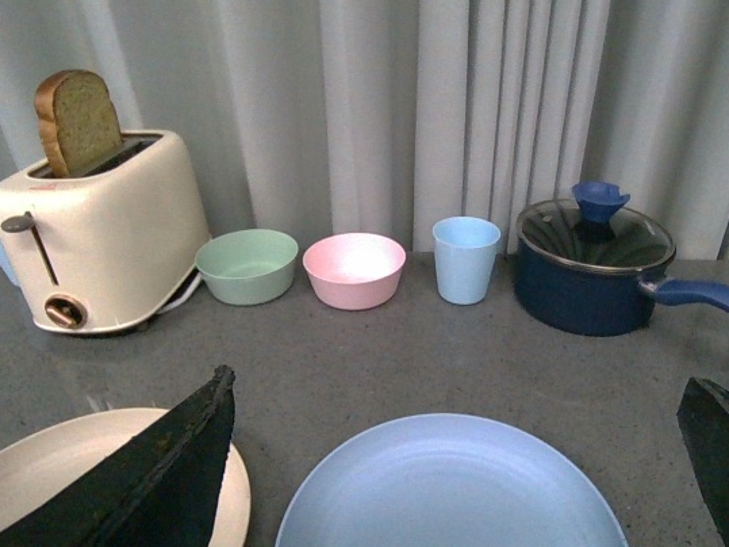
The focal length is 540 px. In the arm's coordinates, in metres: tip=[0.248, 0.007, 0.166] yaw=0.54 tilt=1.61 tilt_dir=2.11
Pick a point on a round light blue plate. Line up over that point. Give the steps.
Round light blue plate: pixel (449, 509)
Going straight down, the gripper lands: below the image
Gap right in the image ≈ 0.014 m
Gap up in the image ≈ 0.181 m
Image right, in the arm's axes = (cos(yaw), sin(yaw)) = (cos(0.54), sin(0.54)) = (0.858, 0.514)
Image up, in the arm's axes = (-sin(yaw), cos(yaw)) = (-0.514, 0.858)
Move = gap right × image right + gap up × image up = 0.014 × (0.858, 0.514) + 0.181 × (-0.514, 0.858) = (-0.081, 0.162) m
Target = tip + move = (0.248, 0.007) + (-0.081, 0.162) = (0.167, 0.169) m
Length of the move = √((-0.081)² + 0.162²) = 0.181 m
Lined up before moving (within 0.02 m)? 0.181 ≥ 0.02, so no
